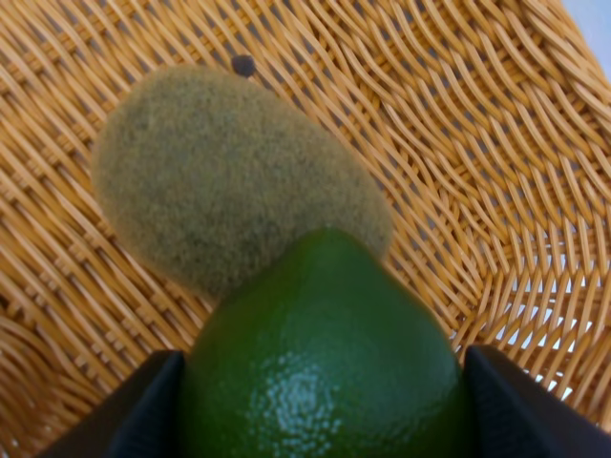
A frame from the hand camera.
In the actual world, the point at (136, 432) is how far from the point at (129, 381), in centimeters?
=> Around 1.4 centimeters, point to point.
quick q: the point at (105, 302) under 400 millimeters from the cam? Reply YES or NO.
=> YES
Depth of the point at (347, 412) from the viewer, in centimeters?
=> It's roughly 8.8 centimeters from the lens.
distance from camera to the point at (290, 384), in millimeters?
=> I'd say 89 millimeters.
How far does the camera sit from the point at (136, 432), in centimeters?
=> 9.0 centimeters or so.
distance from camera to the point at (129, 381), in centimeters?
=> About 10.2 centimeters.
